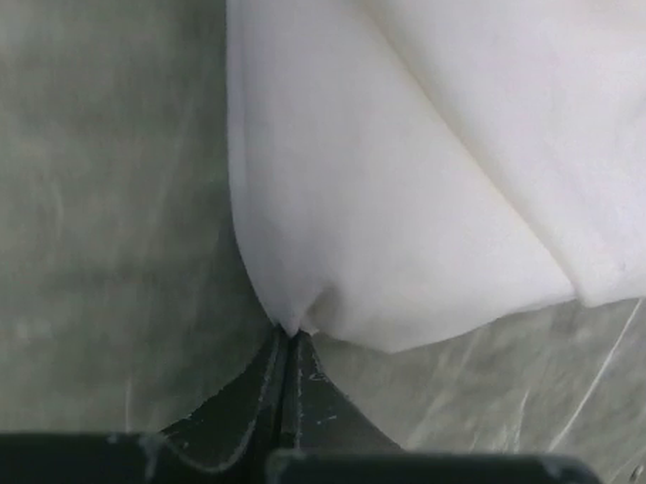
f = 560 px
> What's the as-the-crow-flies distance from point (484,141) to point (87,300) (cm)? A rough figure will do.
around 11cm
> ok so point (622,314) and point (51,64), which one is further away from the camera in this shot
point (622,314)
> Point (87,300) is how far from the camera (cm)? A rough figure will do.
around 12cm
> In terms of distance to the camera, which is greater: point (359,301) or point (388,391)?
point (388,391)
